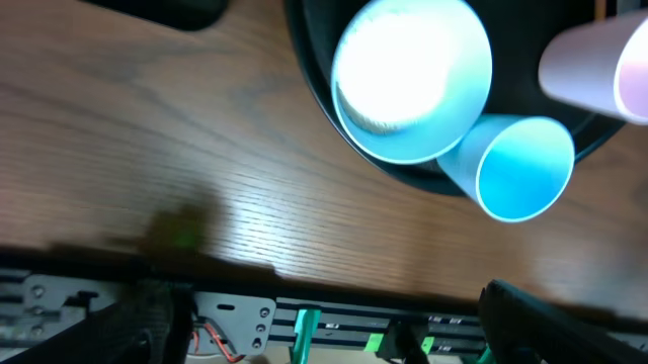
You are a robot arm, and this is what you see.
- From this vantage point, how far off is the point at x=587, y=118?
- About 319 mm.
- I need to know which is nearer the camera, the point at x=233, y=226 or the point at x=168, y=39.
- The point at x=168, y=39.
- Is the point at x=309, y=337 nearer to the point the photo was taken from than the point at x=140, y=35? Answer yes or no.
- No.
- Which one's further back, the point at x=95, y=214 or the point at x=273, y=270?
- The point at x=273, y=270.
